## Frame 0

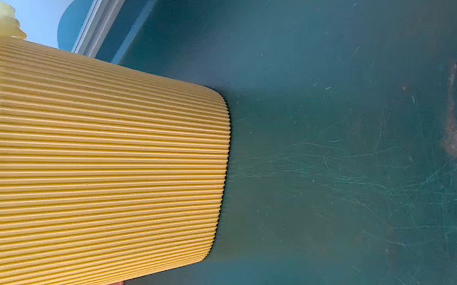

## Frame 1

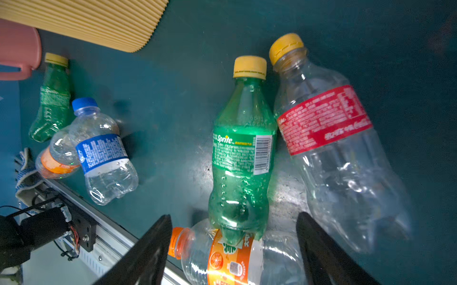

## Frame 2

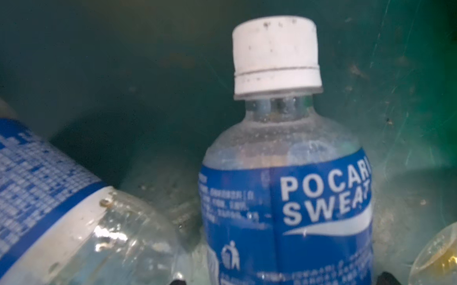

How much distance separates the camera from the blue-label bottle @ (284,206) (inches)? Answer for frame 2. 2.9
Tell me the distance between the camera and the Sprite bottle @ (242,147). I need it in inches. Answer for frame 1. 5.1
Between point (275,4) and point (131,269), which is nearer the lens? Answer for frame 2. point (131,269)
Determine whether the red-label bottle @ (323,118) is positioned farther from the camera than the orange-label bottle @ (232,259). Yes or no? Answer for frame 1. no
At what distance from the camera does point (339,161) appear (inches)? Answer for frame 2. 2.9
